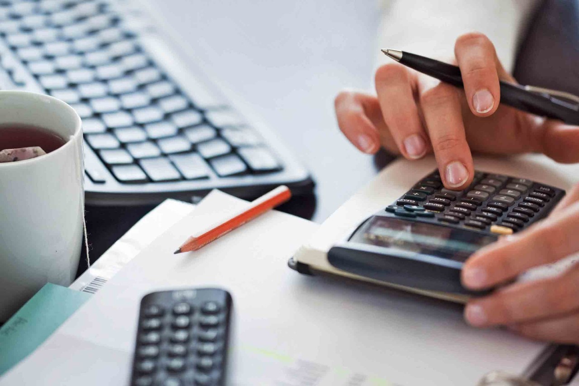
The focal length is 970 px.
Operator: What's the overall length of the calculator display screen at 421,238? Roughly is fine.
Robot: 0.06 m
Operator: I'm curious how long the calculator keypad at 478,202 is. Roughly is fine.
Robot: 0.09 m
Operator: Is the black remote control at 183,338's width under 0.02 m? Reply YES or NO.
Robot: NO
